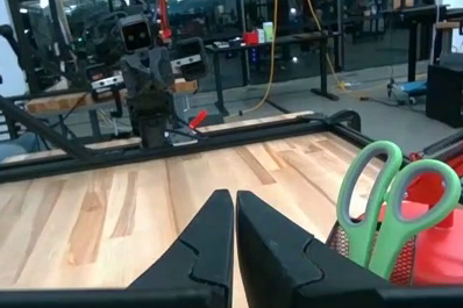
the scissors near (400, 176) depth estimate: 263 mm.
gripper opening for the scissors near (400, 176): 78 mm.
